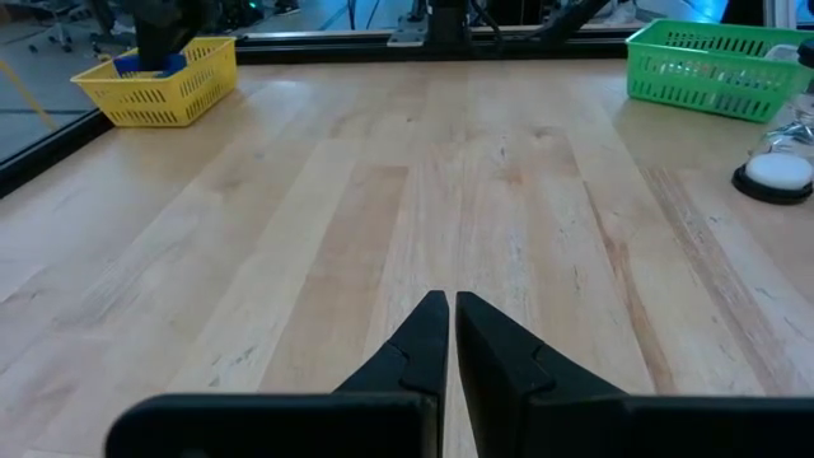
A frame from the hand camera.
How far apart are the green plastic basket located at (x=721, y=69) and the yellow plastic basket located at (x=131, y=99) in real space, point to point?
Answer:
573mm
